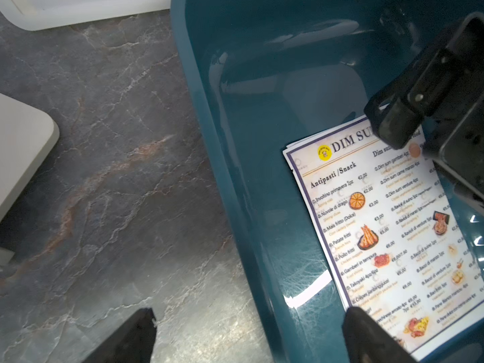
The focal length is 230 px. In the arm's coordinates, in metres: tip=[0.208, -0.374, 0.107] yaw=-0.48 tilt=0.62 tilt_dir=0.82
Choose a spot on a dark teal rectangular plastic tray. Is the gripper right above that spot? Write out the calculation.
Dark teal rectangular plastic tray: pixel (287, 61)
Where the gripper would land: (223, 274)
Error right in the image ~ 0.051 m
Error up in the image ~ 0.166 m
Image right, in the arm's axes = (cos(yaw), sin(yaw)) = (cos(-0.48), sin(-0.48)) = (0.887, -0.462)
Image up, in the arm's axes = (-sin(yaw), cos(yaw)) = (0.462, 0.887)
Move = error right * image right + error up * image up = 0.051 * (0.887, -0.462) + 0.166 * (0.462, 0.887) = (0.122, 0.124) m
Target = tip + move = (0.208, -0.374) + (0.122, 0.124) = (0.330, -0.250) m
Length of the move = sqrt(0.122**2 + 0.124**2) = 0.174 m
Lined up (within 0.02 m)? 0.174 >= 0.02, so no
